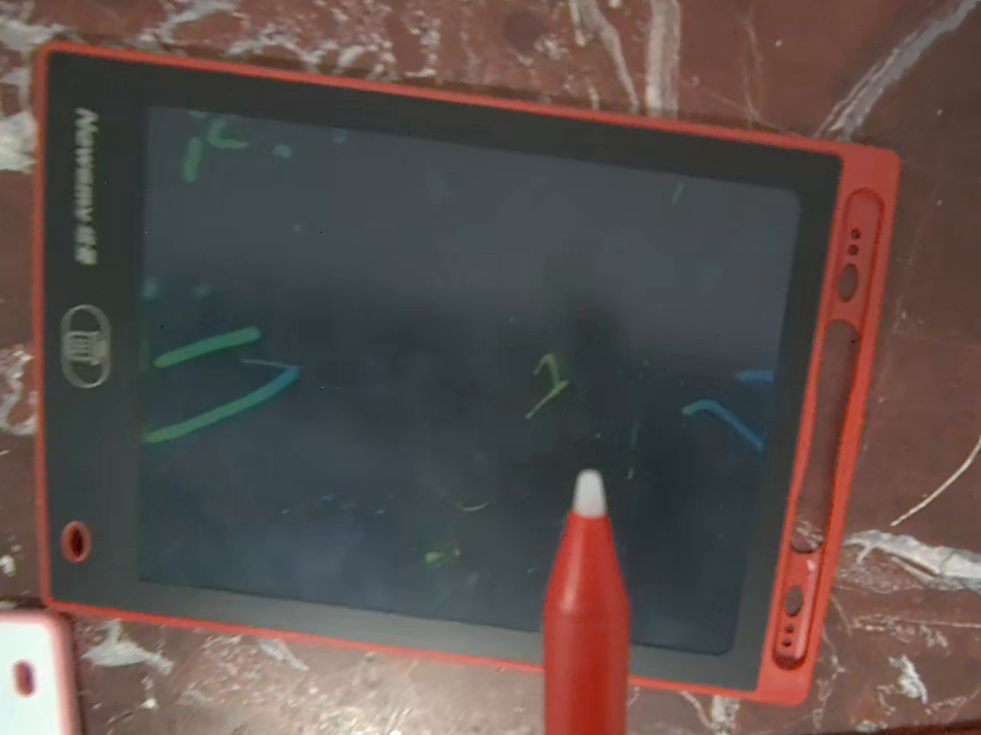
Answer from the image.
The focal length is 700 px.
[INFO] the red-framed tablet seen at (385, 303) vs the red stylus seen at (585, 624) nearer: the red stylus
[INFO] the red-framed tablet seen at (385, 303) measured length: 0.226 m
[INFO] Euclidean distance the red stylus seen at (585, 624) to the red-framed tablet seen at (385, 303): 0.131 m
